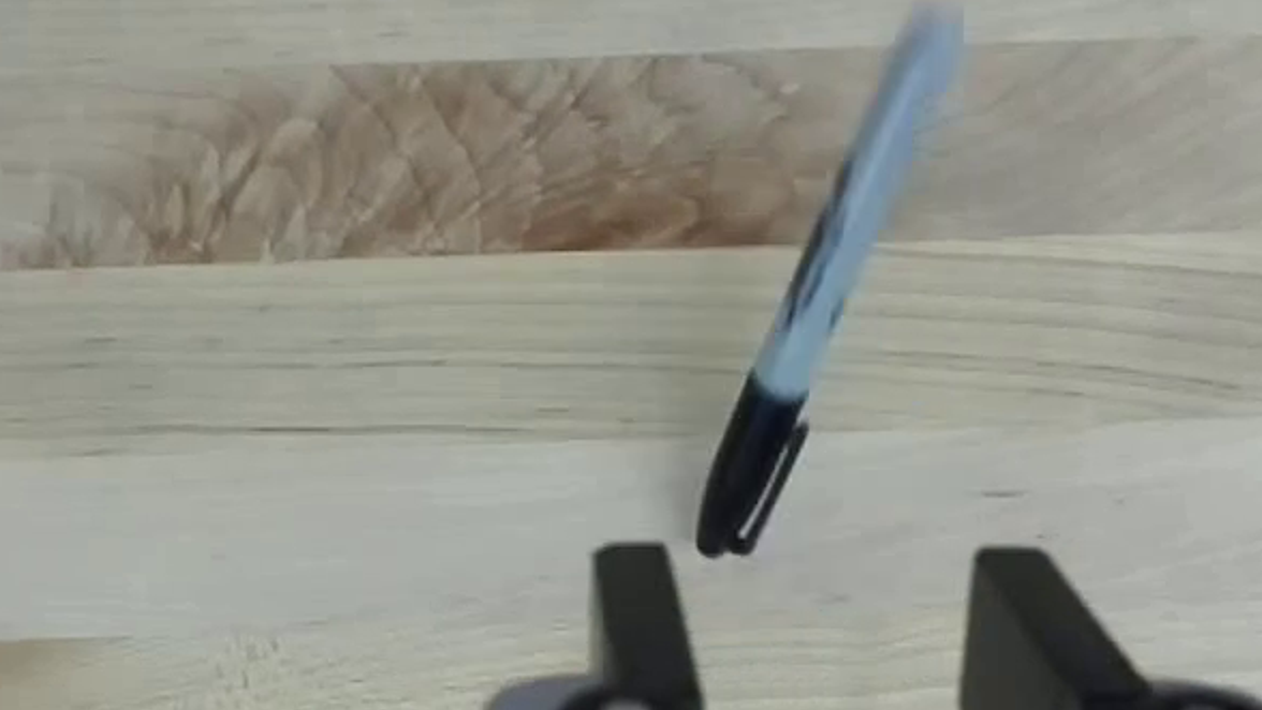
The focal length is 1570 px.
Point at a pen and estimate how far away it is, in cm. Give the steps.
Location: (767, 430)
Edges: (715, 556), (939, 8)
Size in pixels = √((939 - 715)² + (556 - 8)²) = 592 px
Physical size ≈ 13.0 cm
Distance from the camera = focal length × physical size / size in pixels = 1570 × 13.0 / 592 = 34.5 cm
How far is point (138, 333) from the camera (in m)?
0.353
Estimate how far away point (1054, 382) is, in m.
0.357
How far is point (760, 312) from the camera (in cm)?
35.4
